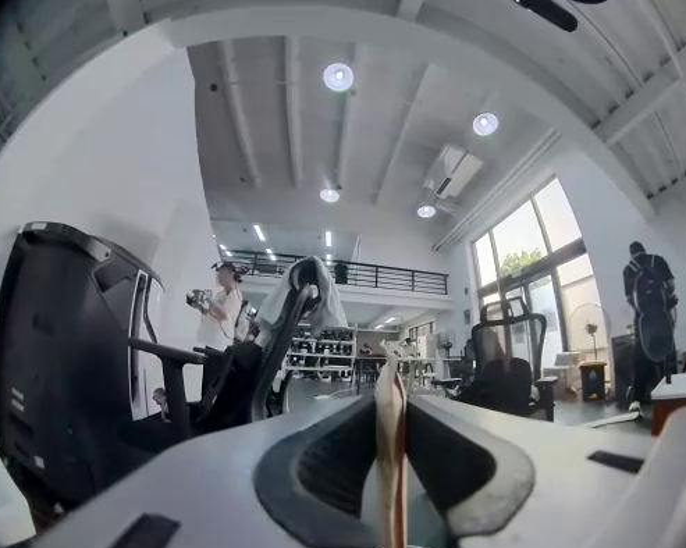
pixel (221, 121) behind pixel (525, 399) (depth):
3.82 m
pixel (494, 292) behind pixel (312, 312) (depth):
3.35 m
pixel (391, 259) behind pixel (458, 259) (depth):
0.84 m
pixel (407, 111) range from camera:
4.02 m
pixel (407, 111) to pixel (458, 259) dist:
4.12 m
estimated 3D distance, pixel (494, 292) to pixel (312, 312):
5.09 m
